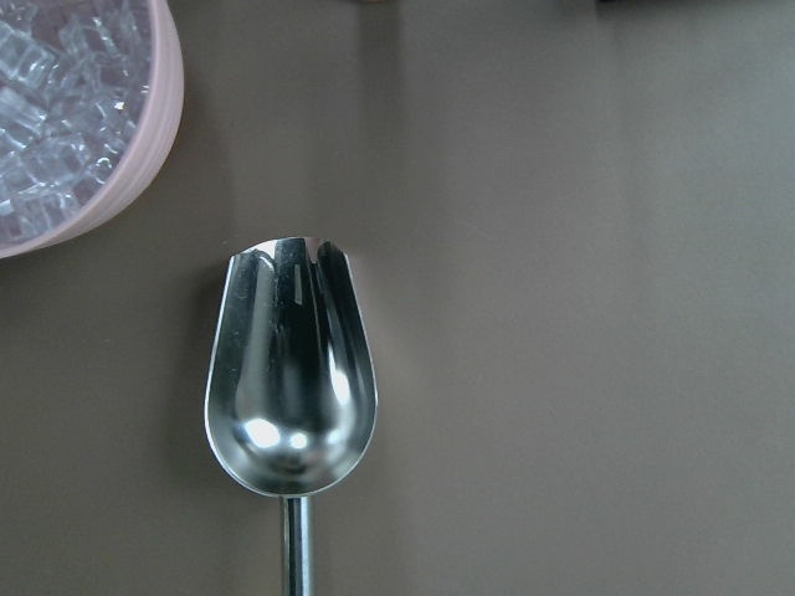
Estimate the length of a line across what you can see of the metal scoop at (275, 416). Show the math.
True size ~ 9.4 cm
Opposite edges: (205, 416), (374, 416)
Size in the image = 374 - 205 = 169 px
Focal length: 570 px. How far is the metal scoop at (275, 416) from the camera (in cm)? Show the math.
Depth = focal length * true size / size in the image = 570 * 9.4 / 169 = 31.7 cm
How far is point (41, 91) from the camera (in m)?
0.316
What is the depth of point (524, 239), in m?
0.341
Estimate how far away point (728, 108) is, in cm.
32.9
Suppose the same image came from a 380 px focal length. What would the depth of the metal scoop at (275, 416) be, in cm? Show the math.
Depth = focal length * true size / size in the image = 380 * 9.4 / 169 = 21.1 cm
